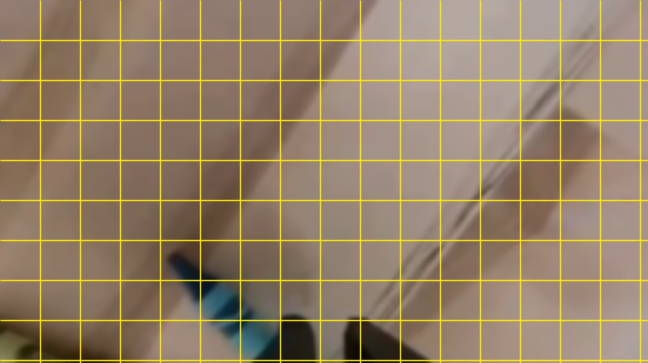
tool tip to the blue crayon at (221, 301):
1 inch.
